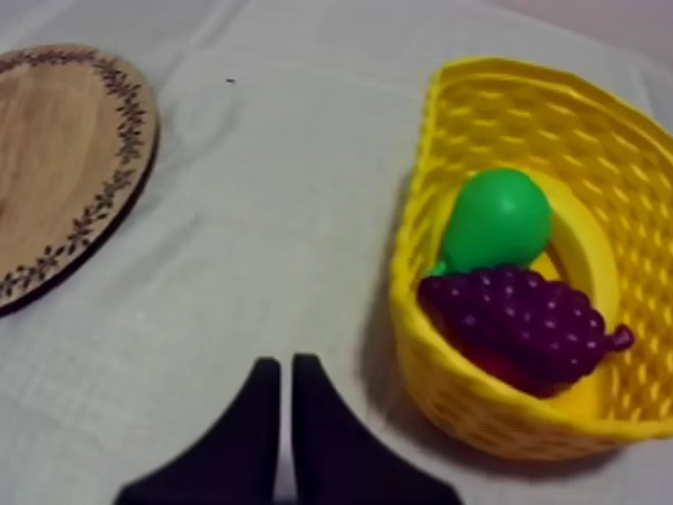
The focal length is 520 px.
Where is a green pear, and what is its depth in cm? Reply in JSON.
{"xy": [497, 222], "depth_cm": 28.6}
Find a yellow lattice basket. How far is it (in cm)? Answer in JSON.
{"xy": [661, 188], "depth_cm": 28.1}
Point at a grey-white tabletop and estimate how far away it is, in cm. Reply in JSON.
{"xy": [272, 242], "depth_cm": 33.1}
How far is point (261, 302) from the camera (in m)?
0.31
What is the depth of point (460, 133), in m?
0.32
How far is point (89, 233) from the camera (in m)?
0.32
